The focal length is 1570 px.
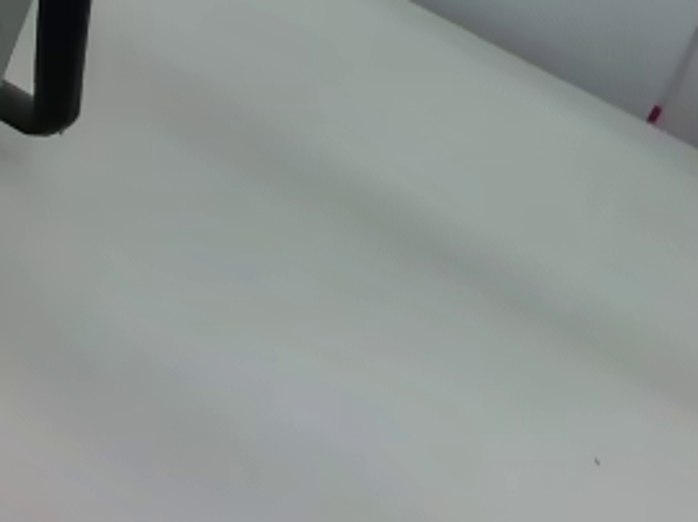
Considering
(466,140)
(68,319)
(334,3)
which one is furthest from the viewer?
(334,3)

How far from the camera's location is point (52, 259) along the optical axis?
46.4 cm

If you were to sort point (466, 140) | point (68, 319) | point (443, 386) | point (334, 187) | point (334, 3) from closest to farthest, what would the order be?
point (68, 319)
point (443, 386)
point (334, 187)
point (466, 140)
point (334, 3)

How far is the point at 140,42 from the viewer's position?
2.139ft

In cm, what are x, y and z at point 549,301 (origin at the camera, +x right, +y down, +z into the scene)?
(7.5, 1.5, 59.1)

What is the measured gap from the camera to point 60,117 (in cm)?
48.6

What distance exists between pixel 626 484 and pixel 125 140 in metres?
0.211

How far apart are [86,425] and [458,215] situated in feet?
0.869

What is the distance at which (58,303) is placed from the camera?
44.2cm

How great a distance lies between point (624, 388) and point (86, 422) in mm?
222

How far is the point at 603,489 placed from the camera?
0.482m

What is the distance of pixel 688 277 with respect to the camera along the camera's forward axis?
67.8 centimetres

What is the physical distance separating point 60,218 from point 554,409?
170 millimetres

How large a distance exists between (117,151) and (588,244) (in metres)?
0.216

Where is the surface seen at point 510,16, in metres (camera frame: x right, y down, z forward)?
(0.093, -0.141, 0.905)

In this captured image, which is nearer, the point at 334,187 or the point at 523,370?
the point at 523,370

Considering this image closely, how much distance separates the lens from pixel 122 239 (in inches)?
19.41

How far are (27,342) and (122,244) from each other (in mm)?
77

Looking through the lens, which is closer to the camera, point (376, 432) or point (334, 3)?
point (376, 432)

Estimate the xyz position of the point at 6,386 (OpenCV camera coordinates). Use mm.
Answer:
(-87, 32, 397)

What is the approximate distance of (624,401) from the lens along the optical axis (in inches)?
21.34

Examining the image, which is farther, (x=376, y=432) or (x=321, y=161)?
(x=321, y=161)

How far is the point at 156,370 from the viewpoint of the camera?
432 millimetres
